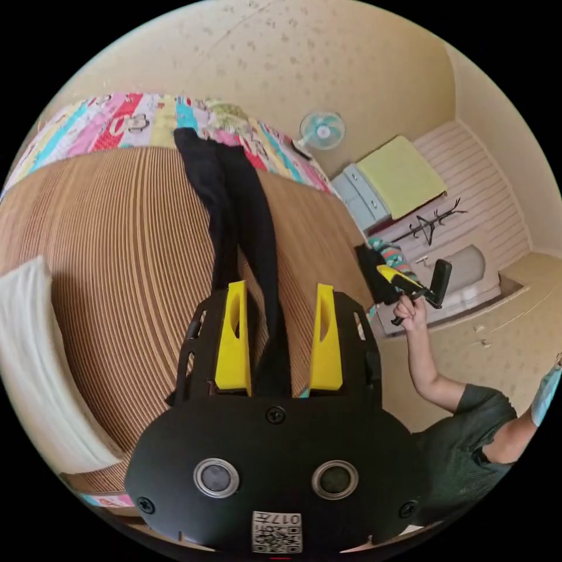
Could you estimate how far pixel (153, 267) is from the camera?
0.252 m.

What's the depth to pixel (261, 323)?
0.366 m.

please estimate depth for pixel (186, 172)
0.364 m.

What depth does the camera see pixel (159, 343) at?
0.218 m.

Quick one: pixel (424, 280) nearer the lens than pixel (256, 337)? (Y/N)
N.

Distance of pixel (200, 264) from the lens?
0.322 m.

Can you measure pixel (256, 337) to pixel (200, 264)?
0.196 m.

